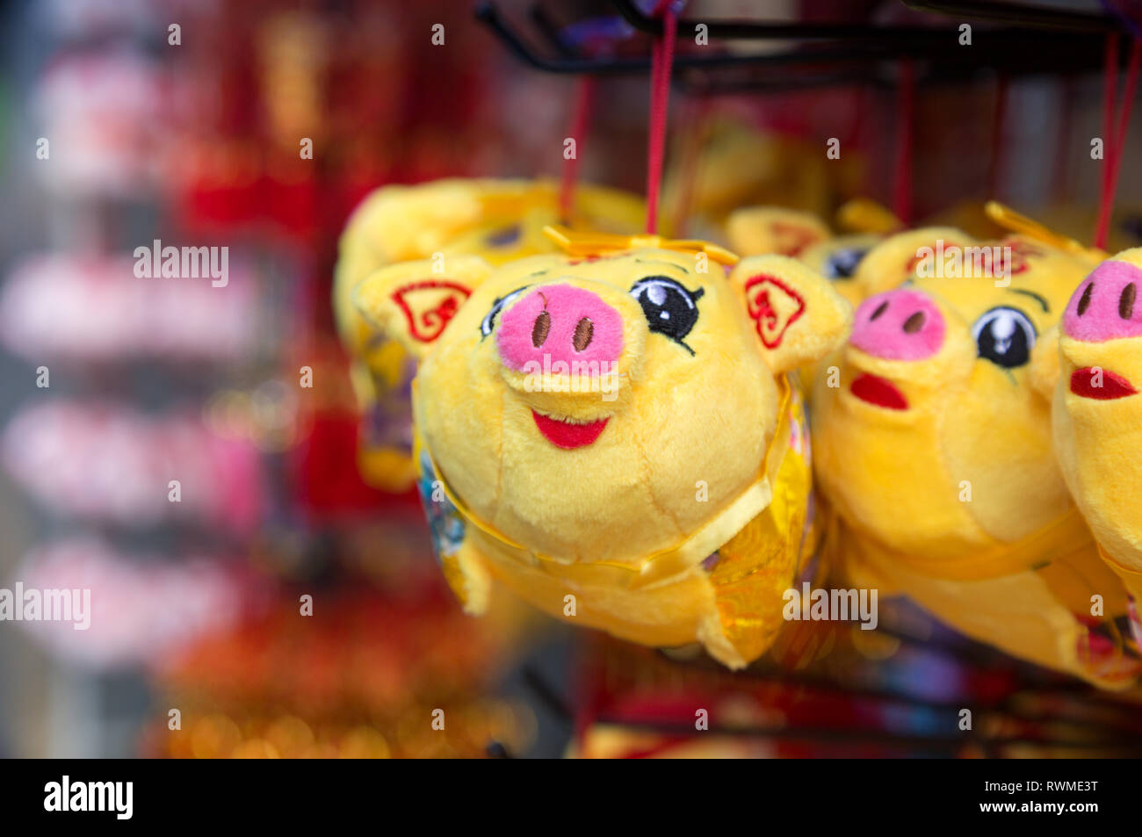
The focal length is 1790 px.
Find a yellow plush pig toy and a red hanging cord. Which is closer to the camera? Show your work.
Yellow plush pig toy: at (619, 432), depth ≈ 34.6 cm
Red hanging cord: at (658, 113), depth ≈ 38.5 cm
Comparison: 34.6 < 38.5
Closer: yellow plush pig toy
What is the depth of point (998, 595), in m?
0.388
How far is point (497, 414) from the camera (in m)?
0.356
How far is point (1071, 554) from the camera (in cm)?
37.7
